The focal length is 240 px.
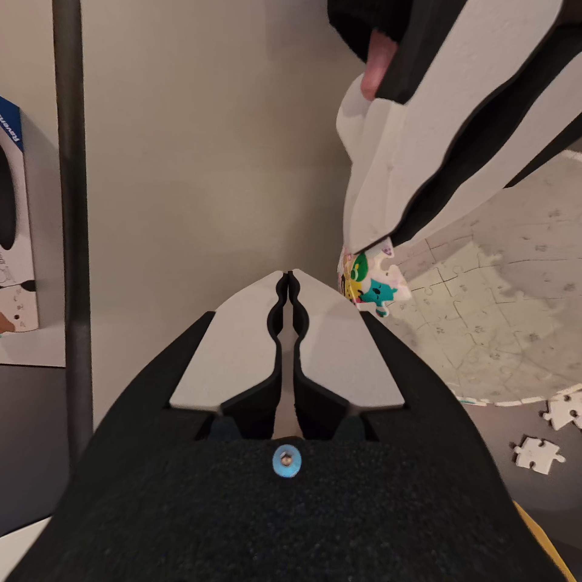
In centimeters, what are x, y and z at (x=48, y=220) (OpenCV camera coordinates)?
(-21.2, -6.1, 21.3)

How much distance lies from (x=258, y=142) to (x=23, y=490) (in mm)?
390

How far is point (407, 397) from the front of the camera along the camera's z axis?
0.213ft

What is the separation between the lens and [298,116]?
19.8 centimetres

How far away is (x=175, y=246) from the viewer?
21.1 centimetres

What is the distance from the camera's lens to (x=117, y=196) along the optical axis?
209mm

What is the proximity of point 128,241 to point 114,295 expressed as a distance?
50 millimetres

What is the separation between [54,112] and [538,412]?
482 mm

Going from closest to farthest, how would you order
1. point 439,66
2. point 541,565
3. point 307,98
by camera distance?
point 541,565
point 439,66
point 307,98

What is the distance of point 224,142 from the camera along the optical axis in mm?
202

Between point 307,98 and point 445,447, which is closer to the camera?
point 445,447

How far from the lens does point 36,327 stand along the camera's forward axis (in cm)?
21.8

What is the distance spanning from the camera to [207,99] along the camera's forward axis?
0.200 meters

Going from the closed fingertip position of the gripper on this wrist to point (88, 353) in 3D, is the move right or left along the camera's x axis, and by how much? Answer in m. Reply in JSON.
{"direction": "left", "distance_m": 0.182}

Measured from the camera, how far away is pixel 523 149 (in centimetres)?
8.3

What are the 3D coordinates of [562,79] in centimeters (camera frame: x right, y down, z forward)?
(7.7, -6.0, 6.9)

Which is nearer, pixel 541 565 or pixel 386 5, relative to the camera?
pixel 541 565

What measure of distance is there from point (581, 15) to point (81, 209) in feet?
0.989

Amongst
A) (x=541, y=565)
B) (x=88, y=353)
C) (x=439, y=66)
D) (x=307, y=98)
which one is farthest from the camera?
(x=88, y=353)

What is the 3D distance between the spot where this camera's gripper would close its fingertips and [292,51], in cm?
18.7

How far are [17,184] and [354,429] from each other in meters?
0.312

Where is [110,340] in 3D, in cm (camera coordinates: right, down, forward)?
(-16.2, 4.5, 21.9)

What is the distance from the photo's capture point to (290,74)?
19.5 centimetres

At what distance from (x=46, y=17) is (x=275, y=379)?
0.342 metres

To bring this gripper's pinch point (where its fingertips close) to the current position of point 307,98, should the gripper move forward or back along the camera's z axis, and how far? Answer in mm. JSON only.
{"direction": "forward", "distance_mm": 53}

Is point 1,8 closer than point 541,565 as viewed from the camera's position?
No

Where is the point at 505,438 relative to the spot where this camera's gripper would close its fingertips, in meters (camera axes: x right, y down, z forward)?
(0.186, 0.137, 0.067)
